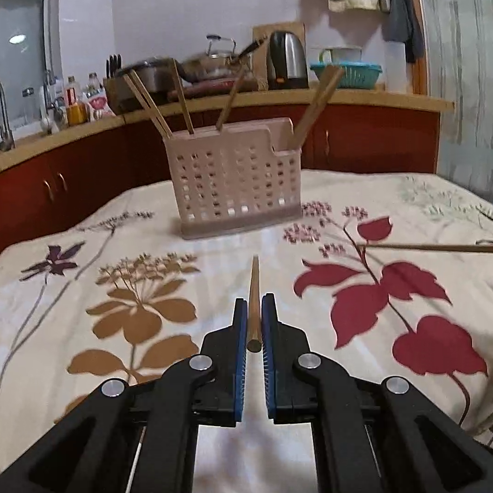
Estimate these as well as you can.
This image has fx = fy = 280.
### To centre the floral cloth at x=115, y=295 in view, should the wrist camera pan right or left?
left

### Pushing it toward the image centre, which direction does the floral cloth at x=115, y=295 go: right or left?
right

